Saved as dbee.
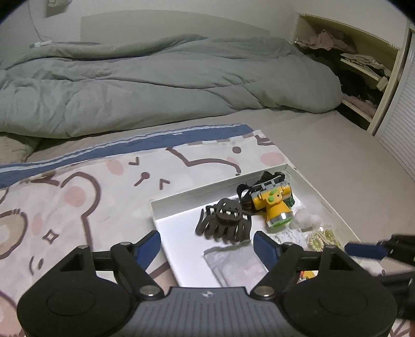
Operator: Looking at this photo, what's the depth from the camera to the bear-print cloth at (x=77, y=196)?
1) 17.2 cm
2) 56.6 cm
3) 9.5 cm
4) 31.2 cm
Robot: 4
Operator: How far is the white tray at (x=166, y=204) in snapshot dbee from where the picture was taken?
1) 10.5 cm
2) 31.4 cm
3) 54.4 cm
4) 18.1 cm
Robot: 2
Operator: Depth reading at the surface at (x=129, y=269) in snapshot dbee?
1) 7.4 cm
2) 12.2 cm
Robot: 1
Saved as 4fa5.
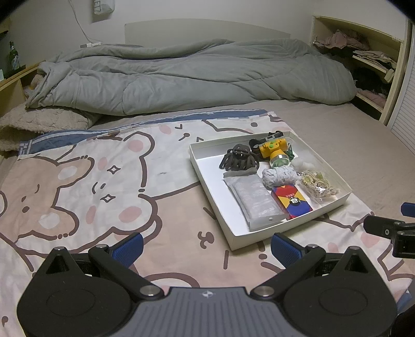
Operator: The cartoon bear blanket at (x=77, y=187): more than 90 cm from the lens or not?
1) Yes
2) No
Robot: 2
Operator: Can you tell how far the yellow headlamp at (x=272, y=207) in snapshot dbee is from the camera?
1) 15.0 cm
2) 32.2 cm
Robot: 2
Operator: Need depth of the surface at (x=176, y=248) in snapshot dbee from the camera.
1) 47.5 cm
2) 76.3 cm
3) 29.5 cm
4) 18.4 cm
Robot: 3
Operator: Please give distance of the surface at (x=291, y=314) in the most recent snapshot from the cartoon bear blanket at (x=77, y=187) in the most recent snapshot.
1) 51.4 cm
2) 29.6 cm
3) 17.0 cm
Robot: 1
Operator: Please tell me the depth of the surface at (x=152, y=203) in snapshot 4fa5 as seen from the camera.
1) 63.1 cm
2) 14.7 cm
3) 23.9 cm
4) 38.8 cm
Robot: 4
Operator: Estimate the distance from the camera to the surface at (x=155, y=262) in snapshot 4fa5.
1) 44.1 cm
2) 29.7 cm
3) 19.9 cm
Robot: 2
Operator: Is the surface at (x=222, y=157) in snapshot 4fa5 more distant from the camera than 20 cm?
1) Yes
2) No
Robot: 1
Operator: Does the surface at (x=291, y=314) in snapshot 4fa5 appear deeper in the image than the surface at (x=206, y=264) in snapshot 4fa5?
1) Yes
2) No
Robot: 2
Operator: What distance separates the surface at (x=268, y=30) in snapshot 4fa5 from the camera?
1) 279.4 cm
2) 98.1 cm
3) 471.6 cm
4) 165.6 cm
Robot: 2
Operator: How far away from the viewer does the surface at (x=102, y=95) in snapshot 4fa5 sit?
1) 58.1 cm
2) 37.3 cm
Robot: 1
